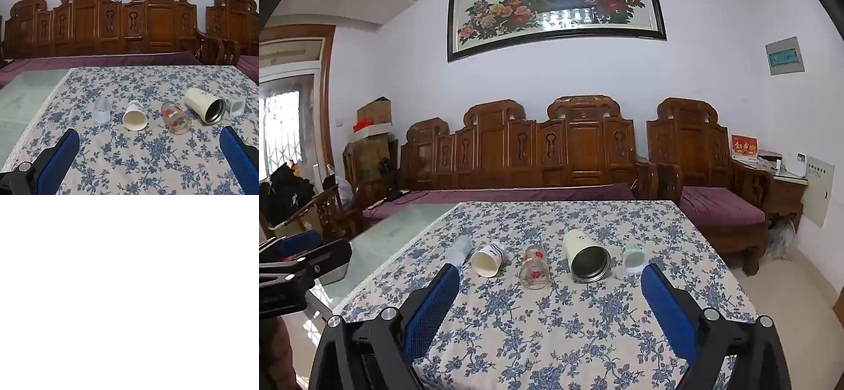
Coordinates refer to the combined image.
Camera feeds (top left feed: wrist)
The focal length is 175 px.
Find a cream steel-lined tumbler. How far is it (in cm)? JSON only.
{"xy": [205, 104], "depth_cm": 50.4}
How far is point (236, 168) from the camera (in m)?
0.084
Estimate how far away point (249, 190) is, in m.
0.065
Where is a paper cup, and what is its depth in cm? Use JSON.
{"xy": [135, 115], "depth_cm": 49.6}
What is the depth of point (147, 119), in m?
0.557
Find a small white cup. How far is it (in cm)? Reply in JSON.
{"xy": [236, 104], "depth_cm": 54.8}
